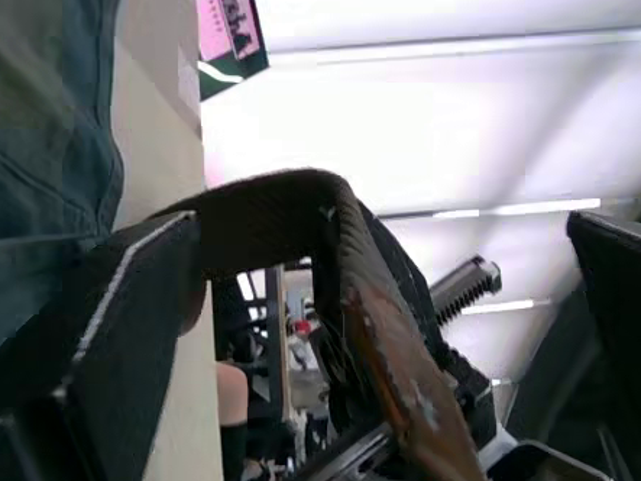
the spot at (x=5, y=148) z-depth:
8.6 inches.
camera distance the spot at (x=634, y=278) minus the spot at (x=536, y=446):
-4.8 inches.
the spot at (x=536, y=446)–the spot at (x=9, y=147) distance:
8.9 inches.
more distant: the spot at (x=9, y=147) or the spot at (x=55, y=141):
The spot at (x=55, y=141).
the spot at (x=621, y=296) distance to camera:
3.3 inches.
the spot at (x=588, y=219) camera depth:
3.8 inches.
